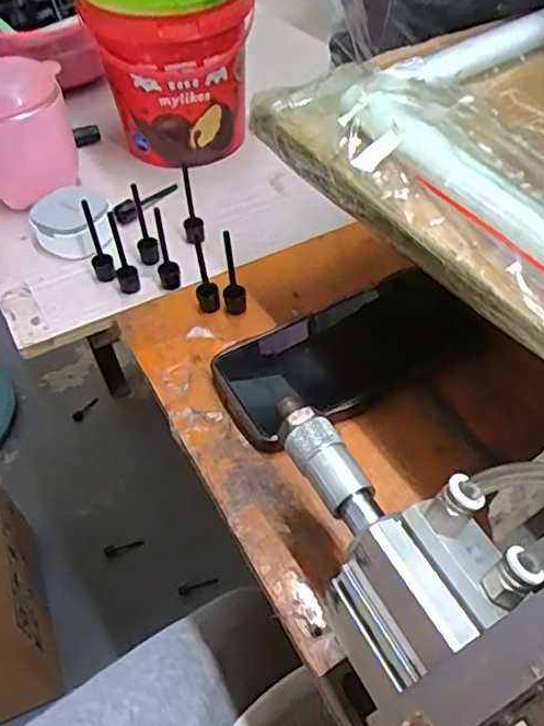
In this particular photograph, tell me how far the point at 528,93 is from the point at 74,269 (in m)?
0.324

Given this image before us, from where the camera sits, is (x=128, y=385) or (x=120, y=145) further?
(x=128, y=385)

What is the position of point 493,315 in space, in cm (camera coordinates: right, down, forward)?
(8.9, -1.9, 25.7)

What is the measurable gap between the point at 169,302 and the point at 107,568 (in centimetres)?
76.0

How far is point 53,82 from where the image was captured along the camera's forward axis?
48.0 centimetres

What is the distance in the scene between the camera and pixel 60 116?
19.25 inches

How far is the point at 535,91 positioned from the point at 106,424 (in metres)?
1.057

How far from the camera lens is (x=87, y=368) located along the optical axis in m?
1.362

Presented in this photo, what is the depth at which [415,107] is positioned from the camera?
32.1cm

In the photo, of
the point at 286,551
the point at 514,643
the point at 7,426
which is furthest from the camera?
the point at 7,426

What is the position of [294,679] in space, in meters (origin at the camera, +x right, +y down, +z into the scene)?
(0.016, 0.221, 0.451)

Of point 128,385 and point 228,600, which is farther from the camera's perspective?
point 128,385

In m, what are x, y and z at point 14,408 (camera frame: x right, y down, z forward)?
(-0.505, 0.091, 1.310)

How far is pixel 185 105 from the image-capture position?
52.0 cm

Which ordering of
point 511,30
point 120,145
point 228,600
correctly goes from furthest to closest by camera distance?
point 120,145 → point 228,600 → point 511,30

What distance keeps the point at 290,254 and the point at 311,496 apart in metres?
0.205

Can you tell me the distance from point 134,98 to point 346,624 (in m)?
0.435

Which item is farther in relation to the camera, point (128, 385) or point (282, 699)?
point (128, 385)

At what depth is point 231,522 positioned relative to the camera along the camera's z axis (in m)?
0.341

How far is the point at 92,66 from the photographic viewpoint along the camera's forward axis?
629 millimetres

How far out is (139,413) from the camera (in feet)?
4.146

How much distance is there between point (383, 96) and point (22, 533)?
89.5 cm

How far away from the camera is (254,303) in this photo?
44.2cm
